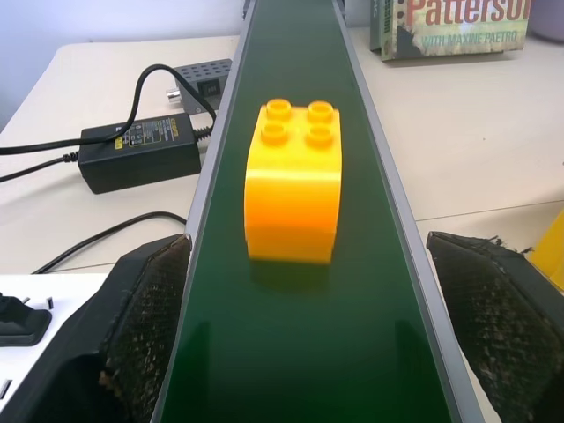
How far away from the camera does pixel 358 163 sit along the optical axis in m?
0.178

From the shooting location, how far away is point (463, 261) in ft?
0.269

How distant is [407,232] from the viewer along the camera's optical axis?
143mm

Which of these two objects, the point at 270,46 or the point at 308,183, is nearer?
the point at 308,183

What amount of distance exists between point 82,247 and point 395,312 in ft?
0.726

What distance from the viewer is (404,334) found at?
0.364 ft

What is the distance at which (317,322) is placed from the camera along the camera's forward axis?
0.374 feet

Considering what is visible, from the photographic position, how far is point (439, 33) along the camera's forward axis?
429mm

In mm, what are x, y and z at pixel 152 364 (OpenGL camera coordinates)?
(-26, -30, -69)

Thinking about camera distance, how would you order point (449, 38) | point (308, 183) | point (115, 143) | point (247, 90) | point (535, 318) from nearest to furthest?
point (535, 318) → point (308, 183) → point (247, 90) → point (115, 143) → point (449, 38)

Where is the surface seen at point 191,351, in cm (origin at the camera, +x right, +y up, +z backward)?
(-2.7, -4.2, -10.6)

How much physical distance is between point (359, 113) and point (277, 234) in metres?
0.124

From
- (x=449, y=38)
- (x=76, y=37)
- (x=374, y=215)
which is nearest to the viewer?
(x=374, y=215)

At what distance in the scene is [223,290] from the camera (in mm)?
122

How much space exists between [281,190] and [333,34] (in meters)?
0.256

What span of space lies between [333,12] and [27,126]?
0.344 metres

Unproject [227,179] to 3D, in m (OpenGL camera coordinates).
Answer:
(-0.026, 0.016, -0.168)

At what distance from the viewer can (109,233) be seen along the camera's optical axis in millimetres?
255

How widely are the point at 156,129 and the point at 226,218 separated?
0.176 metres

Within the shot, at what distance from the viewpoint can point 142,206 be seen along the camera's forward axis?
0.904 ft

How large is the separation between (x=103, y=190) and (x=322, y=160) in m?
0.232

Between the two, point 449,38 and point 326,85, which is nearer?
point 326,85

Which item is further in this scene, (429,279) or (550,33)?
(550,33)
